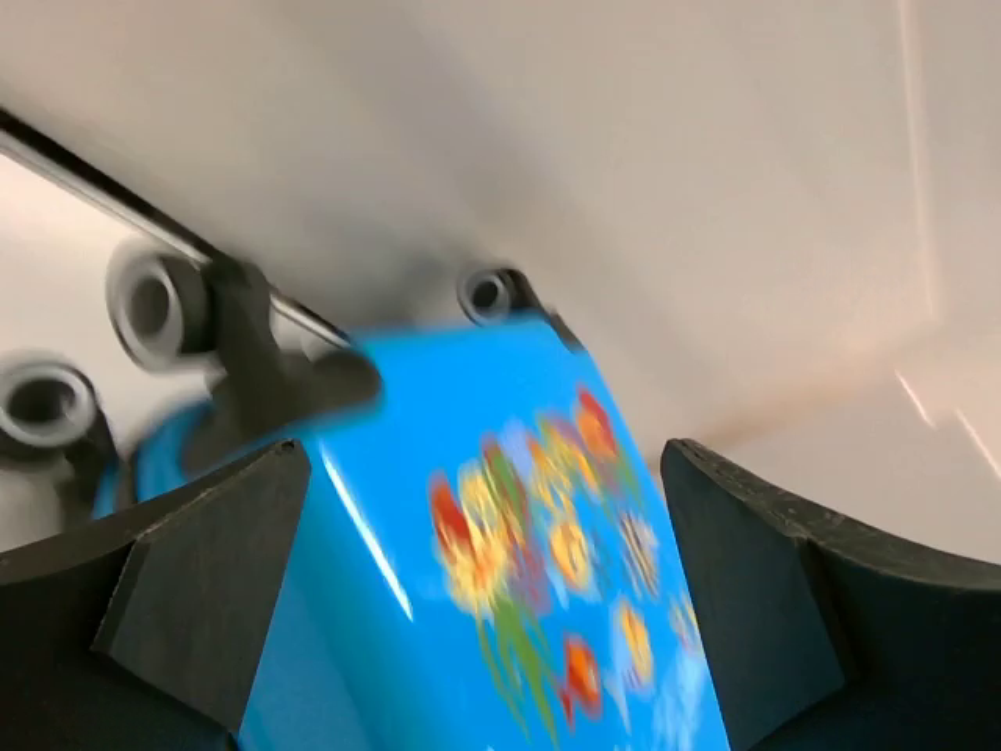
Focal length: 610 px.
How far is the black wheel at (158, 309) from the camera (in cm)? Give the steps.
True size ≈ 5.1 cm
Endpoints: (154, 253), (164, 368)
Size in pixels = √((164 - 154)² + (368 - 253)²) = 115 px
Depth = focal length · true size / size in pixels = 610 · 5.1 / 115 = 27.1 cm
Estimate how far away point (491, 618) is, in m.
0.276
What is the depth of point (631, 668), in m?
0.364
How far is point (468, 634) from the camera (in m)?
0.259
